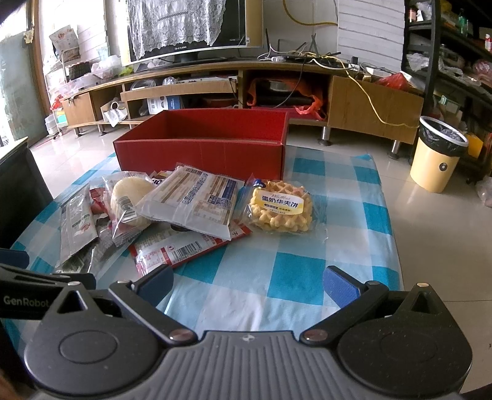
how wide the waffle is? 0.075 metres or so.
